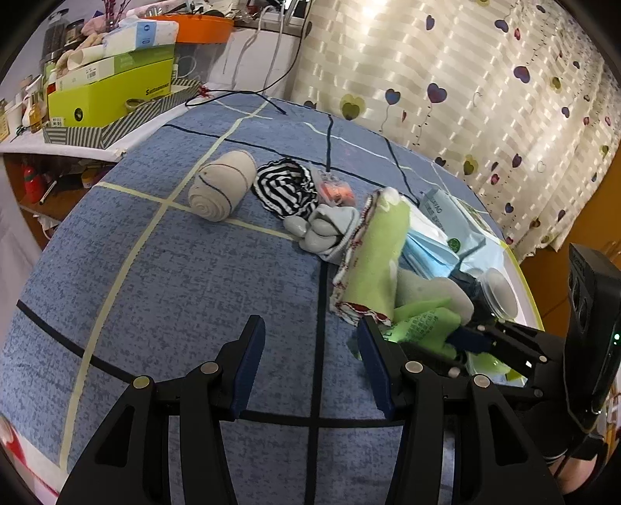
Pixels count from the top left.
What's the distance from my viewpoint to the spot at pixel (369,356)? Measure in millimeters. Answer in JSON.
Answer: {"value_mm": 95}
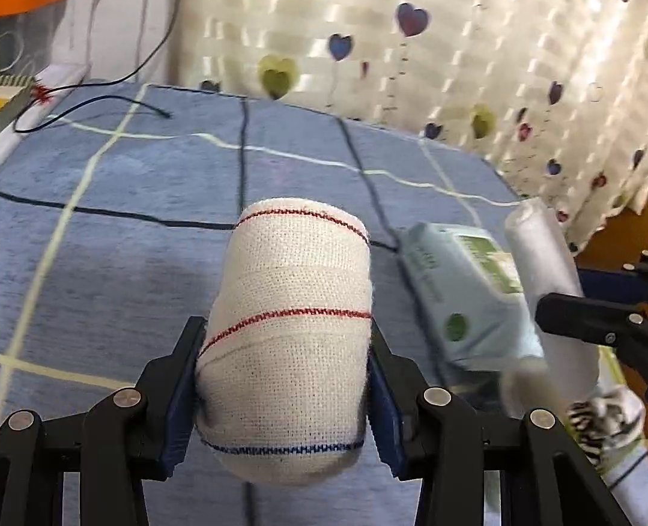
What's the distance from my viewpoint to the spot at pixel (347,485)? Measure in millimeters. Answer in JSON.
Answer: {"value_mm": 208}
